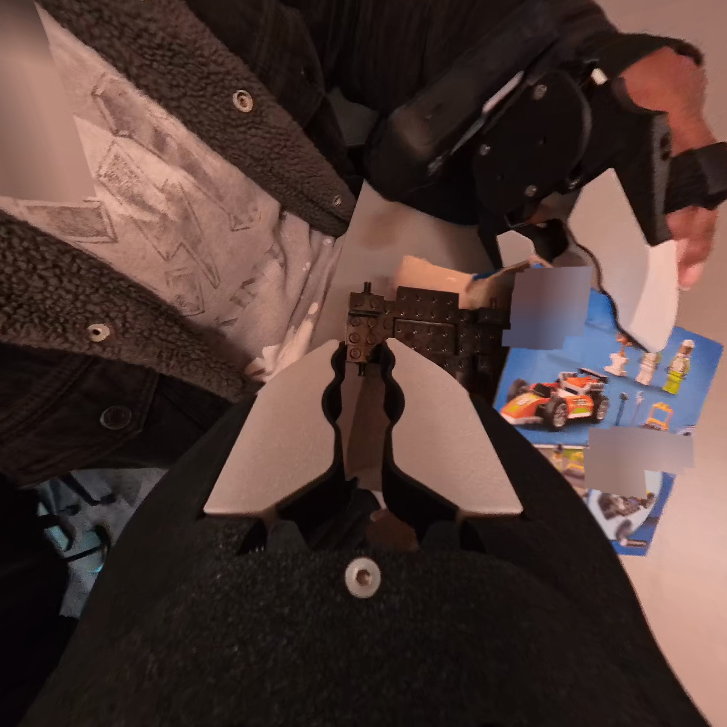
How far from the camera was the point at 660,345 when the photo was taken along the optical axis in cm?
15.4

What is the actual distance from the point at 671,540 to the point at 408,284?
25.8cm

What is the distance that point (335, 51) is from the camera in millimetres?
297

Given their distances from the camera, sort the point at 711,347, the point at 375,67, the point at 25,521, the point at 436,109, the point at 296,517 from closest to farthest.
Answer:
the point at 296,517 → the point at 436,109 → the point at 711,347 → the point at 25,521 → the point at 375,67

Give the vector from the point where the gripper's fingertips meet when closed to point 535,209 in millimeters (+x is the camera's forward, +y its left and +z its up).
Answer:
(40, -104, 84)

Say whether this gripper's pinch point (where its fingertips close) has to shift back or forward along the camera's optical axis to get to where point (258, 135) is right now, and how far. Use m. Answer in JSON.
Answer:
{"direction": "forward", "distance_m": 0.105}

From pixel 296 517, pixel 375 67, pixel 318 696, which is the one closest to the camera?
pixel 318 696

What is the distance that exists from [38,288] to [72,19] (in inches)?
6.46

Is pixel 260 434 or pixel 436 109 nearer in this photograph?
pixel 260 434

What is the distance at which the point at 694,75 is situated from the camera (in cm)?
14.7

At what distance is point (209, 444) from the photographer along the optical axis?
7.8 cm

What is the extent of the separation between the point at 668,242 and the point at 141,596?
0.213 m

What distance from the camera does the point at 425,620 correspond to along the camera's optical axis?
45mm

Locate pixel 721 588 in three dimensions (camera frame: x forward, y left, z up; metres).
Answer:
(0.201, -0.236, -0.148)

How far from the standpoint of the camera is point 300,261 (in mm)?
340

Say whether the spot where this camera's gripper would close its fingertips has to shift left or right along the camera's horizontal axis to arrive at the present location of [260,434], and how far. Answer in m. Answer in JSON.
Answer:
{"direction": "left", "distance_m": 0.027}

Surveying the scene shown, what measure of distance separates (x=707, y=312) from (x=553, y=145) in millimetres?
180

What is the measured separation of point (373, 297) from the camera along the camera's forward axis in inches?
5.62

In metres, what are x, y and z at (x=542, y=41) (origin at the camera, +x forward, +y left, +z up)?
(0.146, -0.085, 0.154)

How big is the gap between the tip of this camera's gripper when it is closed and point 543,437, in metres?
0.102

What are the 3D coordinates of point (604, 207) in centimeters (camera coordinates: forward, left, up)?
(14.5, -11.4, 7.4)

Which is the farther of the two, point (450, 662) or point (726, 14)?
point (726, 14)

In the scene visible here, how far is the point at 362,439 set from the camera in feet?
0.709

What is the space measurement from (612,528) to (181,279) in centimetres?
35.2

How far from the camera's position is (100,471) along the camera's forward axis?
5.816 feet

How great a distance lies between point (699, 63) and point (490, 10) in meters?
0.134
